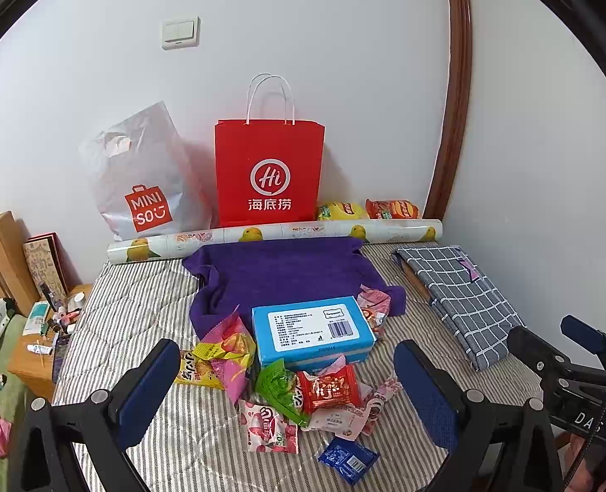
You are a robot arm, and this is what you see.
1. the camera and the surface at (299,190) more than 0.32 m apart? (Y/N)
Y.
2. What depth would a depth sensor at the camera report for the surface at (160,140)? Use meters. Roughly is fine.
0.39 m.
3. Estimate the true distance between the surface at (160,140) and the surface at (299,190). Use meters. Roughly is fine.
0.32 m.
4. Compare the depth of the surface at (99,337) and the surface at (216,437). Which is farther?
The surface at (99,337).
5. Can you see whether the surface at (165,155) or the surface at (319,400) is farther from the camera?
The surface at (165,155).
